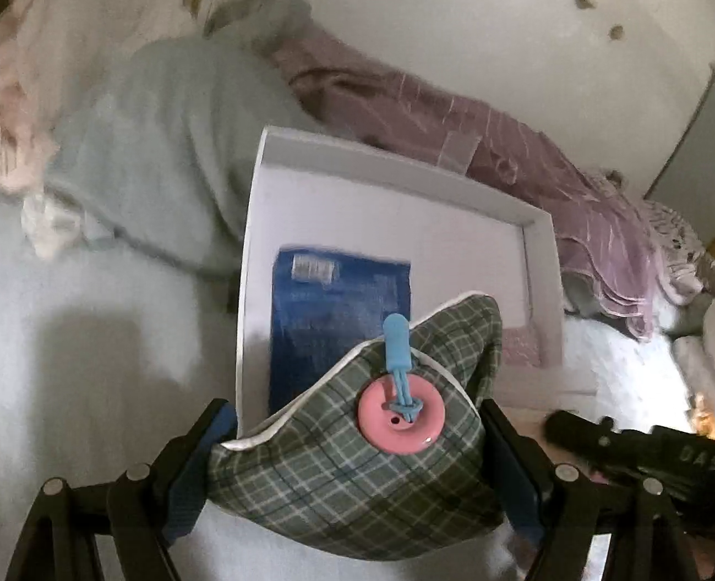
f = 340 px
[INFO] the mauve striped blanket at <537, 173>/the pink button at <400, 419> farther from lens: The mauve striped blanket
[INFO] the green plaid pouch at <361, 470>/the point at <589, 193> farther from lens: The point at <589, 193>
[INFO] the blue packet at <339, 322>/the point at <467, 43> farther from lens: The point at <467, 43>
